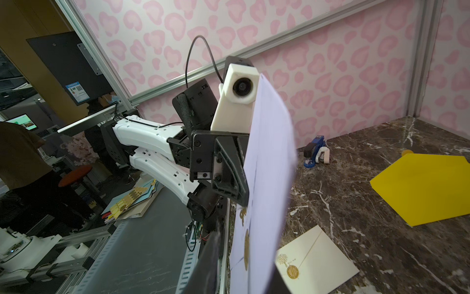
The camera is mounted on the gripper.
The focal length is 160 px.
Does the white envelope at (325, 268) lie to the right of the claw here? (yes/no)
yes
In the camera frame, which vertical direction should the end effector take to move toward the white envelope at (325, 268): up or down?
down
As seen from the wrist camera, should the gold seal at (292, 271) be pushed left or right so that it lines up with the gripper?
left
